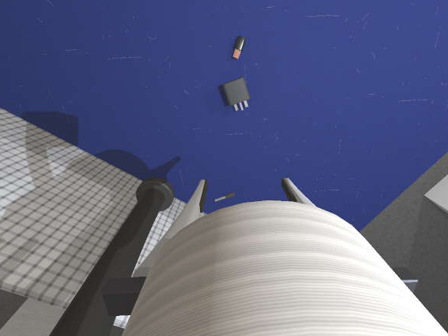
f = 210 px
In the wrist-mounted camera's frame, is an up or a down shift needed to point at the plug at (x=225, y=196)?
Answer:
down
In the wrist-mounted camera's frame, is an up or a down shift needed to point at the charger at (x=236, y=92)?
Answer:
up
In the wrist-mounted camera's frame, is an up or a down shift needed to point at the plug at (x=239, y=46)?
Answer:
up
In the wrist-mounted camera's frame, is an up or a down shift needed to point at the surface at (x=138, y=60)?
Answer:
up
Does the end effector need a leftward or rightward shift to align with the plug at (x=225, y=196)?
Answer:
left
